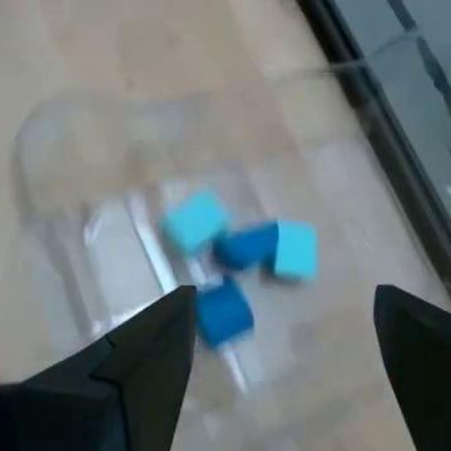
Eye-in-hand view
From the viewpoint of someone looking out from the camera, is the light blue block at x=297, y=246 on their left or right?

Right.

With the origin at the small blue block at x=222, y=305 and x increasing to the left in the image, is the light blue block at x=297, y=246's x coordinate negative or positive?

Negative.

